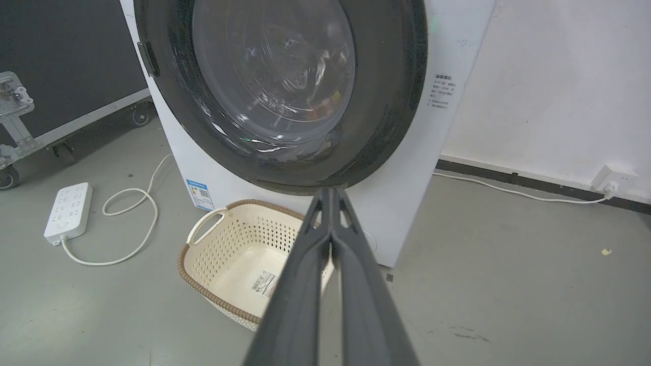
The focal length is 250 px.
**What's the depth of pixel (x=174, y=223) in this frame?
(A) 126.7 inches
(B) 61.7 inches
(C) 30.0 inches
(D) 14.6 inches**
C

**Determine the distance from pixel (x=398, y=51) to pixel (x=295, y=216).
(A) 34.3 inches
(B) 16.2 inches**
B

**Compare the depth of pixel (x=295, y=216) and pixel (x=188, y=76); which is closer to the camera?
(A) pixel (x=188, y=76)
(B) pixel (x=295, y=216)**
A

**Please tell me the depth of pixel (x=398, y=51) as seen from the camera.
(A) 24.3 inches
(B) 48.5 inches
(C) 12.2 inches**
C

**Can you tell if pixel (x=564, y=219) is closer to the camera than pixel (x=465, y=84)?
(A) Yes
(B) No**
B

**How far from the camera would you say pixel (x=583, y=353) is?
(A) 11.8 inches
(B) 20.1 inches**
B

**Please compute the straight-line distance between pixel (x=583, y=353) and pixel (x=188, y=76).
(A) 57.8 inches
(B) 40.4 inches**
B

